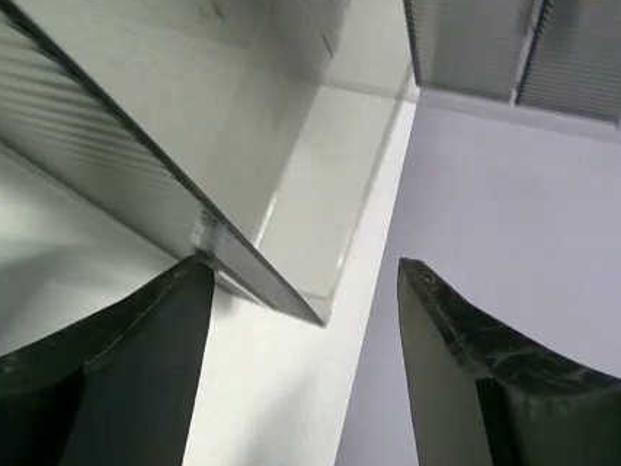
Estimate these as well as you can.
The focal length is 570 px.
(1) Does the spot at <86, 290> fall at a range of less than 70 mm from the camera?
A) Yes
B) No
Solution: B
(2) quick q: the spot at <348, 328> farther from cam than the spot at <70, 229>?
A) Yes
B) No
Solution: A
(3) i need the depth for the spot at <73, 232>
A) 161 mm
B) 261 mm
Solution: A
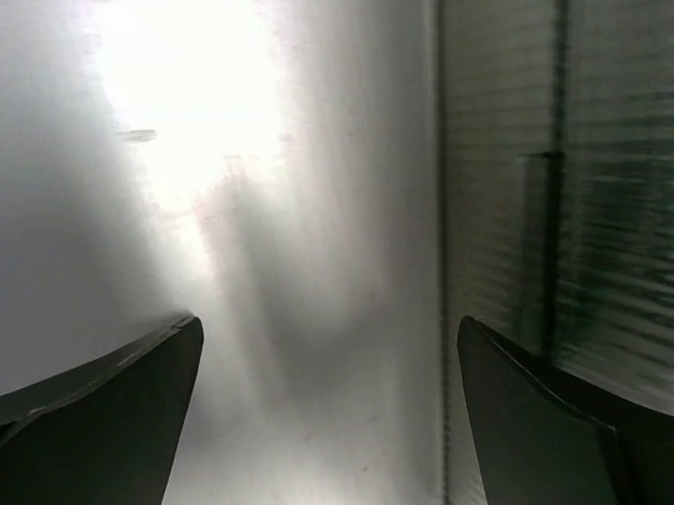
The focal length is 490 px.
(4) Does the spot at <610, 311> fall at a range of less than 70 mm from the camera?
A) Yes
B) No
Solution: B
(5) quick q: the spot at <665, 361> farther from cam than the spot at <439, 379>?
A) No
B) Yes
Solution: A
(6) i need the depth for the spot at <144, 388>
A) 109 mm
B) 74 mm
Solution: A
